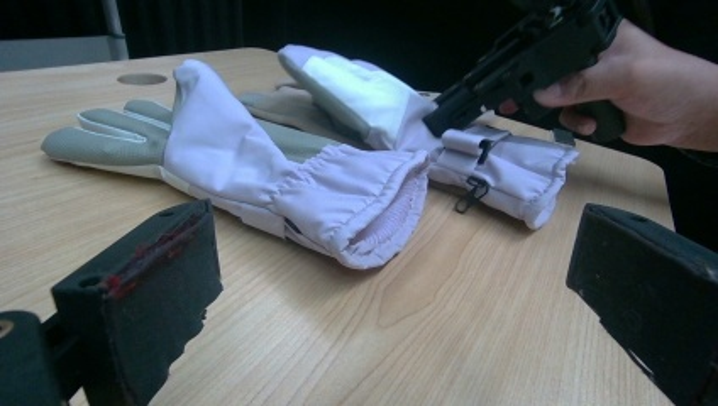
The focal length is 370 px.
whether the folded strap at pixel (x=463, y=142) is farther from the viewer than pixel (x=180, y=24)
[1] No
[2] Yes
[1] No

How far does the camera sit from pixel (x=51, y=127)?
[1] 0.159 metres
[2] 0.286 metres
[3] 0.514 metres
[2] 0.286 metres

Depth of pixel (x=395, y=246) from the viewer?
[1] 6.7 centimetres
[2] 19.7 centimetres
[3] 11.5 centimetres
[2] 19.7 centimetres

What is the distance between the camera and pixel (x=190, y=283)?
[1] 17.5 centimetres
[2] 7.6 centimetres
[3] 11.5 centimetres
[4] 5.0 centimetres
[2] 7.6 centimetres

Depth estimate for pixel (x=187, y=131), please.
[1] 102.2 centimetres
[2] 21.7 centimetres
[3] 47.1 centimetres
[2] 21.7 centimetres

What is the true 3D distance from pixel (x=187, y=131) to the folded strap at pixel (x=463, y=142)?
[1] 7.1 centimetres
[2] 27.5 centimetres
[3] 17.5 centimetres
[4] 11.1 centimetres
[3] 17.5 centimetres

